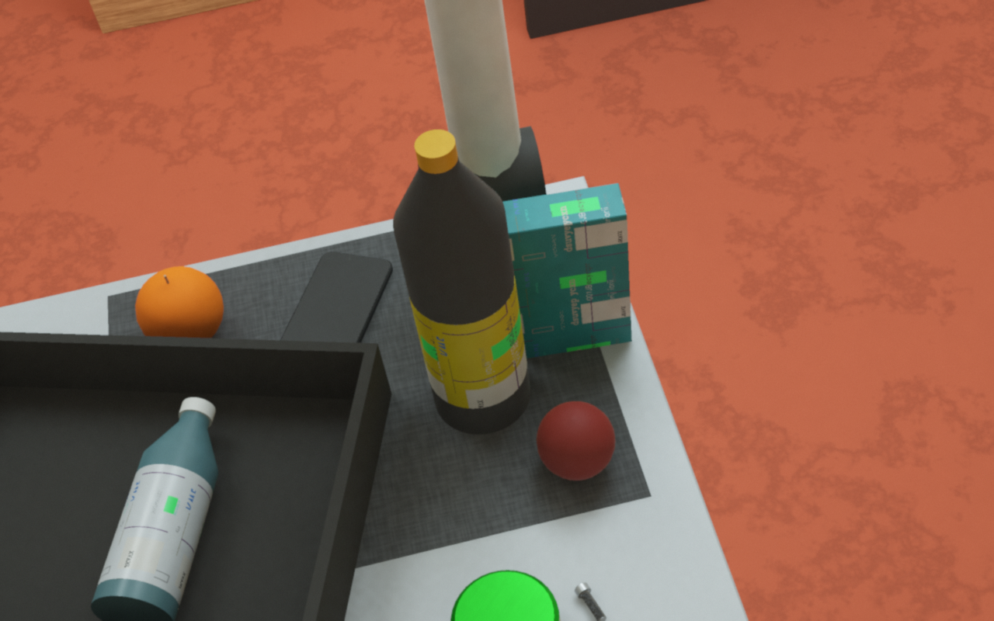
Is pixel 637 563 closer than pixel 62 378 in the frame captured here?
Yes

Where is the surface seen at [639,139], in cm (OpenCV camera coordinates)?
(26.2, -31.4, 240.5)

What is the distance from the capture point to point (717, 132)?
2.395 meters

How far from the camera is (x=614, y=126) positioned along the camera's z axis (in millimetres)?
2433

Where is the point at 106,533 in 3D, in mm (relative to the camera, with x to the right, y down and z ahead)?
(-339, 193, 1134)

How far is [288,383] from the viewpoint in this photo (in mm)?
1192

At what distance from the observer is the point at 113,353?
1.188 m

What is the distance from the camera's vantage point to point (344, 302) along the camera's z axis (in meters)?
1.269

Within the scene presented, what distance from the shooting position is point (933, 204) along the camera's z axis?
7.312ft

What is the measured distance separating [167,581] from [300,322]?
1.011 feet

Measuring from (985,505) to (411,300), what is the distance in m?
1.136

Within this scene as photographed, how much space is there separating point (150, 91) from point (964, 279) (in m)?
1.595

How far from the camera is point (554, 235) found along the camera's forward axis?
1.091m

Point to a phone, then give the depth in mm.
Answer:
(339, 299), 1272 mm

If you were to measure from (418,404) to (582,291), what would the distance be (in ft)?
0.604

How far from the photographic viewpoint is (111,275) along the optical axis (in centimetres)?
232.3

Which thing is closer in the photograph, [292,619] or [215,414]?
[292,619]

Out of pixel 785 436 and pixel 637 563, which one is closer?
pixel 637 563

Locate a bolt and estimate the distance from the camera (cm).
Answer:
(589, 601), 104.0 cm
